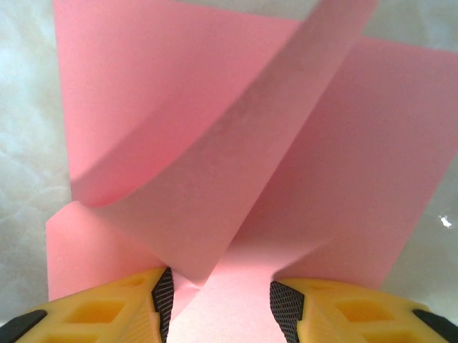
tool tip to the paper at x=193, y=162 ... 4.6 cm
